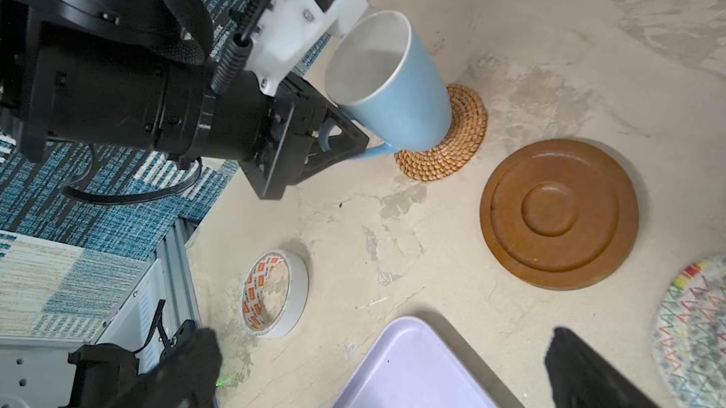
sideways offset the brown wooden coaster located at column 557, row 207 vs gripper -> 134 millimetres to the right
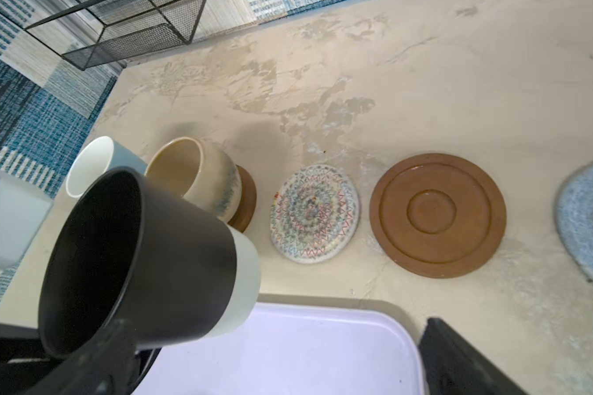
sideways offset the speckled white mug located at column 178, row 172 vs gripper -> 125 millimetres to the left
